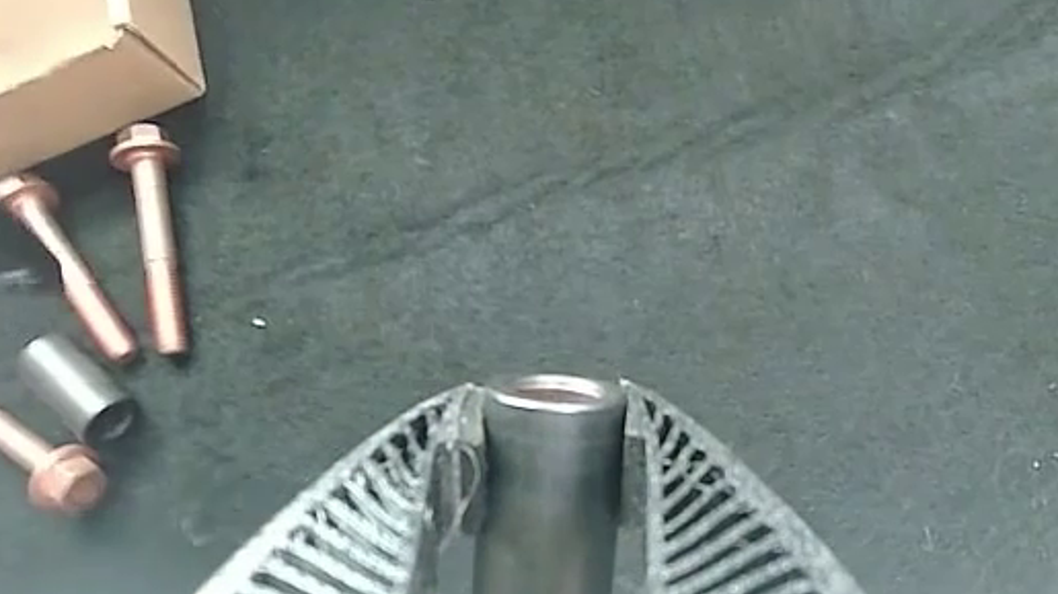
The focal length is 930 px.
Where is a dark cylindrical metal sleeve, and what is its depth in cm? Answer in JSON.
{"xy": [555, 428], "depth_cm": 11.9}
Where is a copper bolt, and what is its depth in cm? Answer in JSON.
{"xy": [66, 479], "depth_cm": 27.3}
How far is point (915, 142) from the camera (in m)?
0.253
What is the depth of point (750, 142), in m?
0.266
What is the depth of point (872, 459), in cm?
22.7
